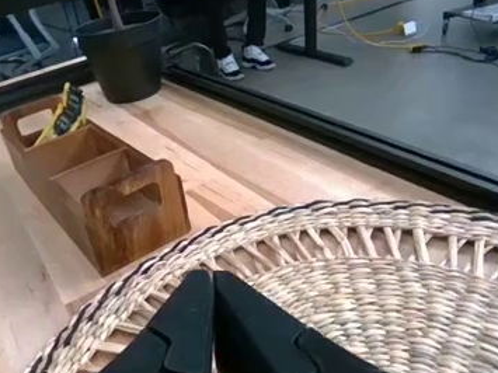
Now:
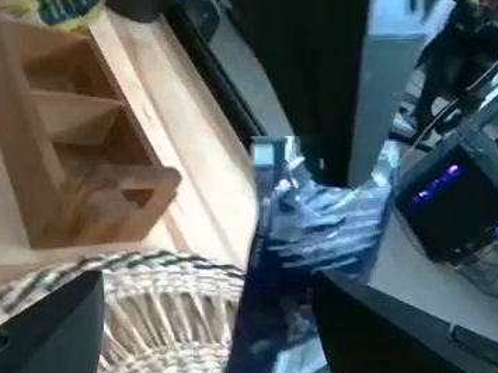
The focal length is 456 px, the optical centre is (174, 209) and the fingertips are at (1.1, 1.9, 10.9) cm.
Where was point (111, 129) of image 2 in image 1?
[130, 169]
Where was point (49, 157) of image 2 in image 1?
[78, 210]
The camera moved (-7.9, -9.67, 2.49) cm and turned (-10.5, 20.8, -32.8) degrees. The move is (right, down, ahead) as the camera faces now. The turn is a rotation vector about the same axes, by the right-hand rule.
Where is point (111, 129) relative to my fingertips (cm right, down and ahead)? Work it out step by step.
Same point in image 1: (130, 169)
Lens distortion: small
With the camera's turn undone = (130, 169) rotated by (10.5, -20.8, 32.8) degrees = (13, 7)
Parallax in y = 7 − 129 = -122 px
Pixels from centre = 7 − 209 = -202 px
Depth = (focal length × move down − pixels from centre × move ahead) ÷ parallax = (456 × (-9.67) − (-202) × 2.49) ÷ (-122) = (-4409.52 − (-502.98)) ÷ (-122) = -3906.54 ÷ (-122) = 32.0 cm
Right of the camera = (x − centre x) × depth ÷ focal length = (111 − 174) × 32.0 ÷ 456 = -4.4 cm
Down from the camera = (y − centre y) × depth ÷ focal length = (129 − 209) × 32.0 ÷ 456 = -5.6 cm
From the fingertips = (right, down, depth) − fingertips = (-4.4, -5.6, 32.0) − (1.1, 1.9, 10.9) = (-5.5, -7.5, 21.1) cm
Between the fingers? no
